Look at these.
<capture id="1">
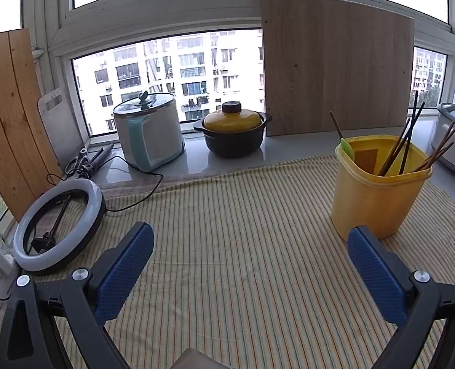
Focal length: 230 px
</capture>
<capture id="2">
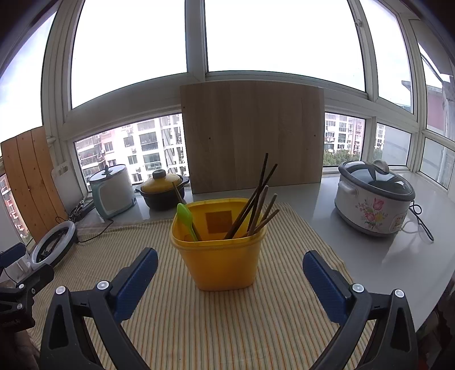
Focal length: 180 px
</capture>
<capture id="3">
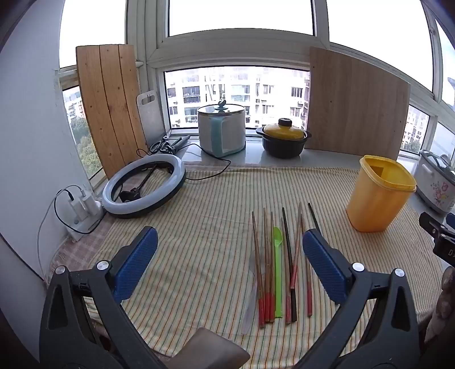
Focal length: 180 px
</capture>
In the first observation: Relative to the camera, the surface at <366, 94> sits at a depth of 599 millimetres.
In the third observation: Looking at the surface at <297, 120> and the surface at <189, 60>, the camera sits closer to the surface at <189, 60>.
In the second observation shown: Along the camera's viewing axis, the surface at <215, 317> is 244 millimetres out.
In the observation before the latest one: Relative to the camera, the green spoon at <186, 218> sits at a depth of 281 millimetres.
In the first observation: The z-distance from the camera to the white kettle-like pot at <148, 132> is 490 millimetres.
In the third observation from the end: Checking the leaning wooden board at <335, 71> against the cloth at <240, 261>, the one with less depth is the cloth.
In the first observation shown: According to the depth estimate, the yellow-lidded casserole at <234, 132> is 520 millimetres from the camera.
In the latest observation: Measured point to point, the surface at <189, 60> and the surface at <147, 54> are 181 millimetres apart.
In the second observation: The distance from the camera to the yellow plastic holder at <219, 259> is 235 millimetres.
